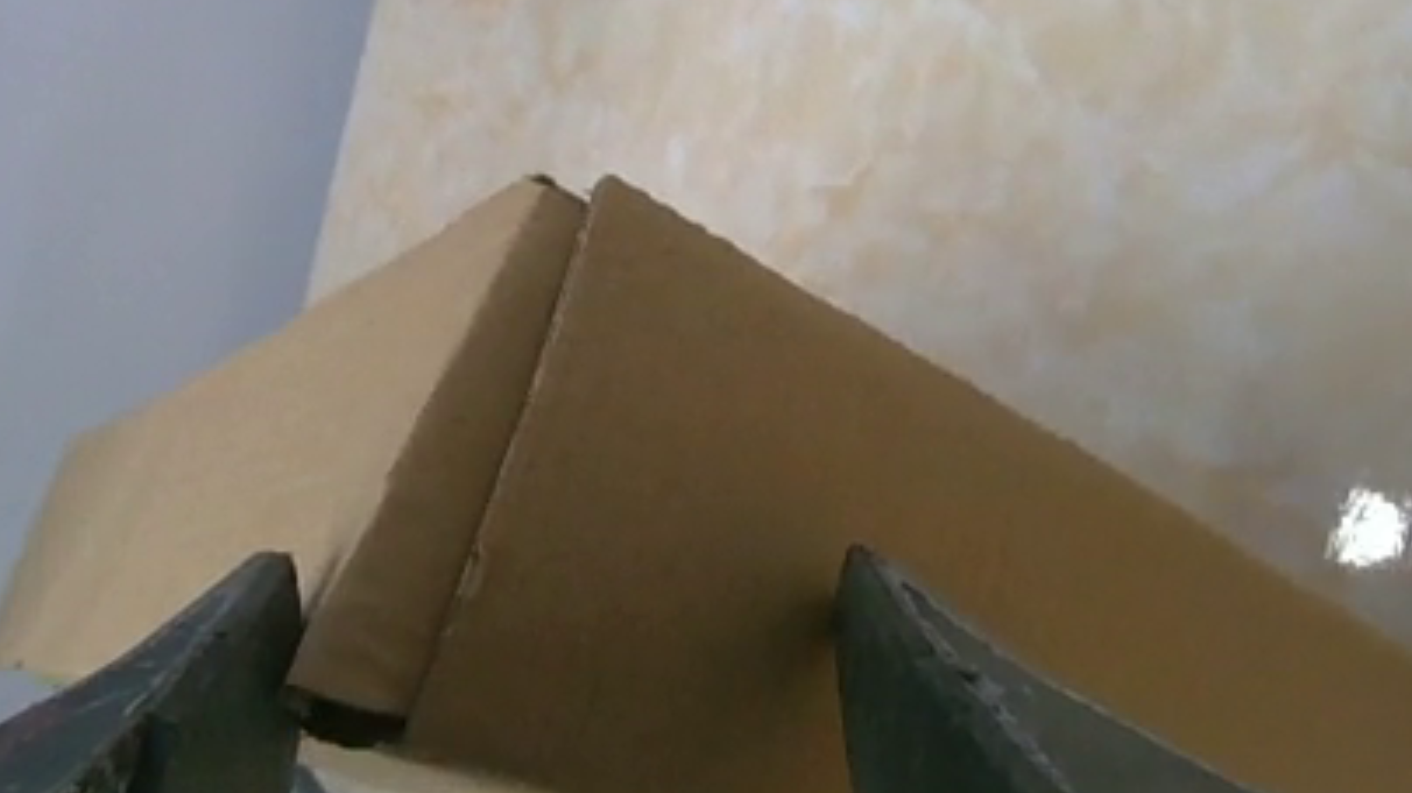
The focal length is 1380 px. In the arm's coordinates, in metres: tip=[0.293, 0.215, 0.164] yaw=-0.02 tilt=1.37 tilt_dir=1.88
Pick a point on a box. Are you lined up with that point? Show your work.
Box: pixel (571, 459)
Spot straight below the gripper: (587, 588)
Error right in the image ≈ 0.010 m
Error up in the image ≈ 0.010 m
Image right, in the arm's axes = (cos(yaw), sin(yaw)) = (cos(-0.02), sin(-0.02)) = (1.000, -0.020)
Image up, in the arm's axes = (-sin(yaw), cos(yaw)) = (0.020, 1.000)
Move = error right * image right + error up * image up = 0.010 * (1.000, -0.020) + 0.010 * (0.020, 1.000) = (0.010, 0.010) m
Target = tip + move = (0.293, 0.215) + (0.010, 0.010) = (0.303, 0.225) m
Length of the move = sqrt(0.010^2 + 0.010^2) = 0.014 m
Lined up (within 0.02 m)? 0.014 < 0.02, so yes
